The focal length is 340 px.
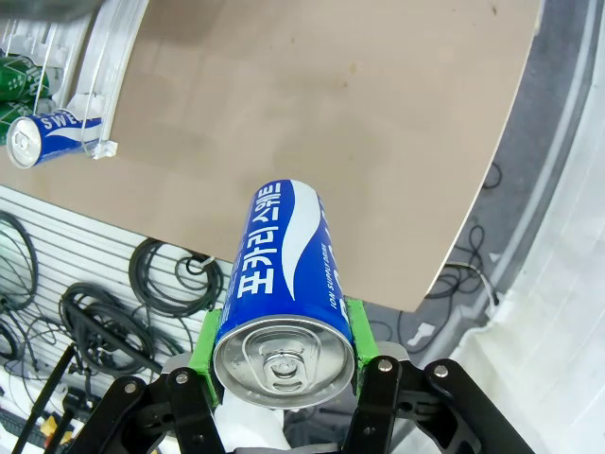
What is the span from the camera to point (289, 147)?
0.41 meters

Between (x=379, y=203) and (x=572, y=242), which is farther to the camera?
(x=572, y=242)

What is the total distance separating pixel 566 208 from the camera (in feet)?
4.11

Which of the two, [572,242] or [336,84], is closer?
[336,84]

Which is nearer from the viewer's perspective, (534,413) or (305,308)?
(305,308)

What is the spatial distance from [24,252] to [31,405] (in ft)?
1.54

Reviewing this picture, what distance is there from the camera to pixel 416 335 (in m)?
1.67

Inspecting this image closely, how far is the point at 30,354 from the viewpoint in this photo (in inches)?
25.84

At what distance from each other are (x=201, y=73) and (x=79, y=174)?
21.7 centimetres

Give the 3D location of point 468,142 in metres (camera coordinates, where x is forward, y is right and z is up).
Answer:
(0.413, 0.220, 0.125)

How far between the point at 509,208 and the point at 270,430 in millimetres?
1503

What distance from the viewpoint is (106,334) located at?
1.994ft

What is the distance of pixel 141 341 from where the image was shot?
64.3 centimetres

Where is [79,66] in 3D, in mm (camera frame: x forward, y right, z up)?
(336, -286, 217)

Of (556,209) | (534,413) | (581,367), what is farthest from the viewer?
(556,209)

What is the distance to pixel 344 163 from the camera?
417 millimetres

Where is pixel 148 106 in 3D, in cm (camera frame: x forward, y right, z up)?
(37.3, -18.9, 15.9)

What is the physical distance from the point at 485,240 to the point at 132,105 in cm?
158.8

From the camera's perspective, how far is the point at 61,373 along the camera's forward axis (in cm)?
54.7

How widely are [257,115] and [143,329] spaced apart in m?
0.50

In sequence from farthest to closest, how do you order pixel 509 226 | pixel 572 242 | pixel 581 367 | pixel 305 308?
pixel 509 226 > pixel 572 242 > pixel 581 367 > pixel 305 308

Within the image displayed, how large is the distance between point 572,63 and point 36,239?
2.21 m

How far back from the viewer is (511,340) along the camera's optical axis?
1.35m
